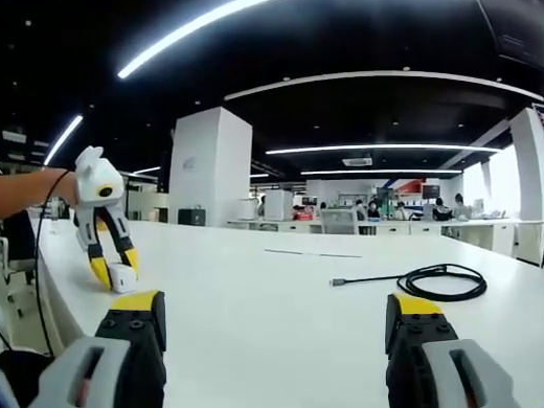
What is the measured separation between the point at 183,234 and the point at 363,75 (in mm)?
2959

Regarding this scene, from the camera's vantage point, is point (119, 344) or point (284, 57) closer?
point (119, 344)

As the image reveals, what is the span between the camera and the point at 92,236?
243 millimetres

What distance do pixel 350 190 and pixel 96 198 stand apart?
572.8 centimetres

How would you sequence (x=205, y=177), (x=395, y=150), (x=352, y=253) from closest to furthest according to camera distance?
(x=352, y=253)
(x=205, y=177)
(x=395, y=150)

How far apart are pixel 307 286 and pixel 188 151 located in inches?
145.36

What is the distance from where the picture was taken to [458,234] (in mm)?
2220

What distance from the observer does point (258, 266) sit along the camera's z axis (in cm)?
48.7

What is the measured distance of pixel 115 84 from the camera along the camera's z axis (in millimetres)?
2406

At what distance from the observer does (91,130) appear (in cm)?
362.2

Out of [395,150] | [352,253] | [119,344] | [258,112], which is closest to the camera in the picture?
[119,344]

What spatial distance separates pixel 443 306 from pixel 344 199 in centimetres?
556.9

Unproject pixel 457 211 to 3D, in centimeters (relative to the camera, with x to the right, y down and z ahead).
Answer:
(305.8, 14.7, 268.1)

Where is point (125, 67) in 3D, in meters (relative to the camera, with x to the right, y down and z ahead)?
(-1.872, -1.712, 1.917)

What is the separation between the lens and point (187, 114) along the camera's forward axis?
3.684 metres

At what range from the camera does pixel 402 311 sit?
80 mm

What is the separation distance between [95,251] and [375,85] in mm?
3612

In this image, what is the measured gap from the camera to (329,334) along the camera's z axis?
190 mm

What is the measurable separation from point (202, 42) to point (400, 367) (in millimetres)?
2911

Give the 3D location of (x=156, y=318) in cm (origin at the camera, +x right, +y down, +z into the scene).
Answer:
(-5.4, 5.3, 8.2)

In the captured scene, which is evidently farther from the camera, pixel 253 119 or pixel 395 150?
pixel 395 150

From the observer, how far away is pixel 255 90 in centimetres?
305.1
